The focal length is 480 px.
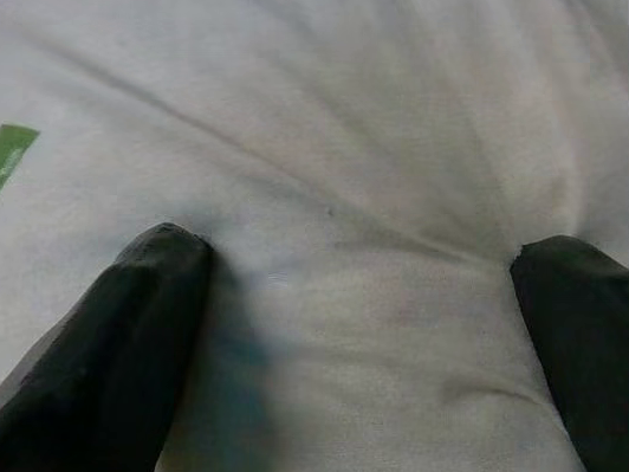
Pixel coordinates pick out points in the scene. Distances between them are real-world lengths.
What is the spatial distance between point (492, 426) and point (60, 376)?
68 mm

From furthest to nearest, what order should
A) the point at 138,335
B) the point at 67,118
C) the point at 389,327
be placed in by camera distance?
the point at 67,118 > the point at 389,327 > the point at 138,335

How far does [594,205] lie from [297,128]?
62mm

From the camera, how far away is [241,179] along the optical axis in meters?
0.101

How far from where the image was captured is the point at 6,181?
11.5 cm

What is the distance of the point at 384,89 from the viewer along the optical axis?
0.339ft

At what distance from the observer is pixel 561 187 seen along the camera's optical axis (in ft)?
0.320

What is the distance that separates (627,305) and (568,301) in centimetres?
1.2

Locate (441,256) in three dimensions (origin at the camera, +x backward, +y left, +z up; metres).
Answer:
(-0.097, -0.026, -0.004)

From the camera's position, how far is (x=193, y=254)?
0.284ft

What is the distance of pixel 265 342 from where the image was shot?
93 millimetres

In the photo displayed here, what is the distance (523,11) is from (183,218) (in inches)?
3.35

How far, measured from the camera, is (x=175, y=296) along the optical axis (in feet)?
0.257

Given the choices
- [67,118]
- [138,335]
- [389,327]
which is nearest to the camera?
[138,335]

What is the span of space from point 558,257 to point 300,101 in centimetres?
5.9

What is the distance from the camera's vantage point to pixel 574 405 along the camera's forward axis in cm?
7.9

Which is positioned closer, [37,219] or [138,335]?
[138,335]

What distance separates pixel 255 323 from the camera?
3.71 inches

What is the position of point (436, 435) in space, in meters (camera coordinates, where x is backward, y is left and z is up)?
(-0.084, -0.021, -0.035)

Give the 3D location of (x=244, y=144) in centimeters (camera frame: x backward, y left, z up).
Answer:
(-10.2, 1.5, 1.9)

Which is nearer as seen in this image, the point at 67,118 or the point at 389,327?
the point at 389,327

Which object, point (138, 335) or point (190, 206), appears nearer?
point (138, 335)
